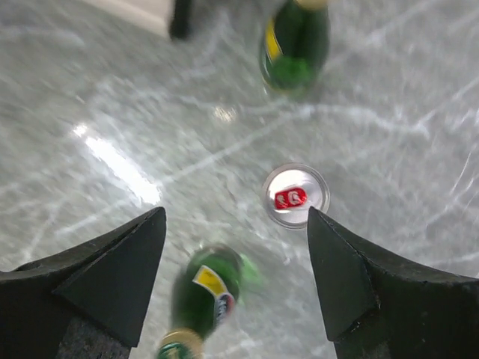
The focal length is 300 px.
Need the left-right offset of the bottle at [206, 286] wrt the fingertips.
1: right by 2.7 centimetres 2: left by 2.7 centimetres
2
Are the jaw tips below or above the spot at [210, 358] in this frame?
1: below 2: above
2
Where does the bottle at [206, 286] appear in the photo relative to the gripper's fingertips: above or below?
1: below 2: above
1
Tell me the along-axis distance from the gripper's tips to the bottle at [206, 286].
0.7 centimetres
